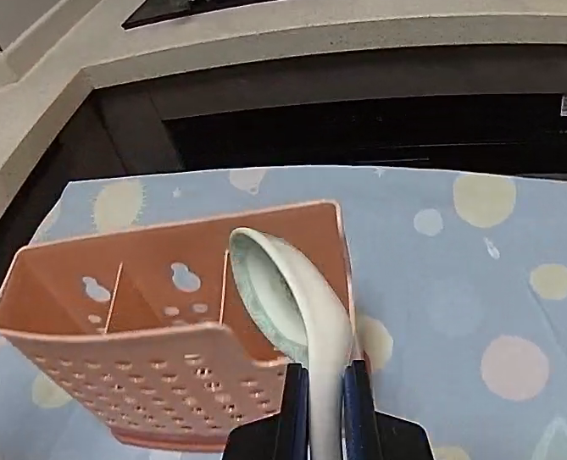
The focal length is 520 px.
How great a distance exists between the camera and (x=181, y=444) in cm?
32.6

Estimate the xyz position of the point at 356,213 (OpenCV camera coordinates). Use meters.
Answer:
(0.059, -0.014, 0.427)

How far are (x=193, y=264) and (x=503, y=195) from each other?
0.842ft

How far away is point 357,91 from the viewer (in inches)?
25.89

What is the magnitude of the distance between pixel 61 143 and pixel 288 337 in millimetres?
606

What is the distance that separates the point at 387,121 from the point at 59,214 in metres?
0.430

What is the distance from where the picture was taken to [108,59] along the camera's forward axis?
0.673m

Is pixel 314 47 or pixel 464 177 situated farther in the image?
pixel 314 47

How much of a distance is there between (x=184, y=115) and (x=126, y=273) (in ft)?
1.605

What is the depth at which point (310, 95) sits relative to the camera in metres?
0.675

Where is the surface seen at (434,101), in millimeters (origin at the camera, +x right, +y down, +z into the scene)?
(192, -168, 646)

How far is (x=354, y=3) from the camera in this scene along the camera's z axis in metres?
0.615

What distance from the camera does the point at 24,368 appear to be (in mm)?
399

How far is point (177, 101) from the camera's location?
0.716 m

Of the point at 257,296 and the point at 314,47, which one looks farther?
the point at 314,47

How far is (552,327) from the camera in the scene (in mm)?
324

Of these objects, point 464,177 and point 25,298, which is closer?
point 25,298

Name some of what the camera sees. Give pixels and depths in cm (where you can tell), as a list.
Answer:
- pink utensil holder [147,361]: 23.9 cm
- white ceramic spoon [317,352]
